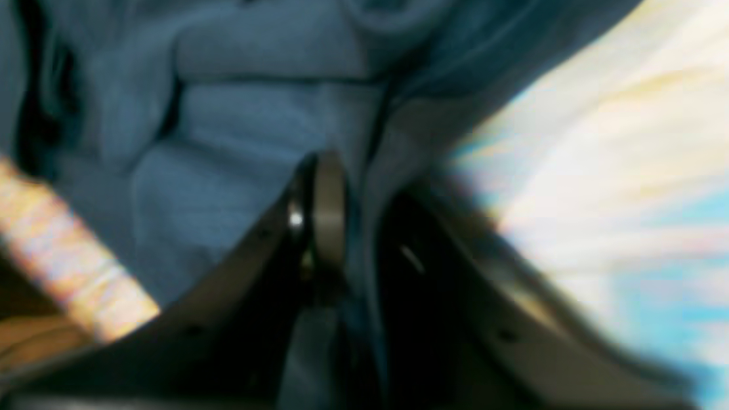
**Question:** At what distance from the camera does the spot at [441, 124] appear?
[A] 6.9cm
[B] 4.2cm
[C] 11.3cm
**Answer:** [C]

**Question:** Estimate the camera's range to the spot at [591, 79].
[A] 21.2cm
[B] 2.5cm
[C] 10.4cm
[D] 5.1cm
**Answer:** [C]

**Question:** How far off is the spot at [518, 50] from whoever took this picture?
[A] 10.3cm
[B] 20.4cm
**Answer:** [A]

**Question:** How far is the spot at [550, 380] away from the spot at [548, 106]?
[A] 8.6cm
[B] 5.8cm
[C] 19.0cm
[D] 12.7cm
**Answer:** [A]

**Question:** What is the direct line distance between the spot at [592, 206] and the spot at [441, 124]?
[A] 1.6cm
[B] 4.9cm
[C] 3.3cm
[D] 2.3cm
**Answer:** [B]

